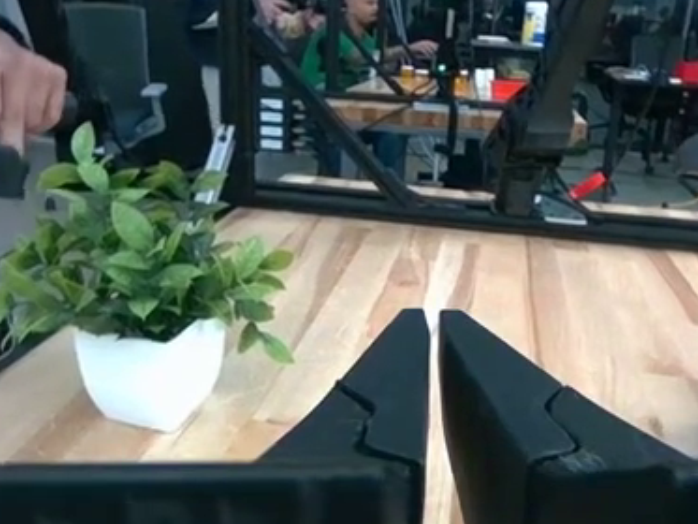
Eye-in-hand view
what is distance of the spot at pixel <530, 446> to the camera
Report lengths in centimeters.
approximately 6.0 centimeters
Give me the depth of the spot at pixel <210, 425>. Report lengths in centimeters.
approximately 39.1 centimeters
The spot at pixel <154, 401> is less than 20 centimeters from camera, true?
no
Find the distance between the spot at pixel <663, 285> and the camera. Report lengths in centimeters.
approximately 60.3 centimeters
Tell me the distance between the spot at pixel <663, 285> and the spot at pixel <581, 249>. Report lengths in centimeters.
approximately 11.2 centimeters
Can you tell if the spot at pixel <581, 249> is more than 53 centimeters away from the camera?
yes
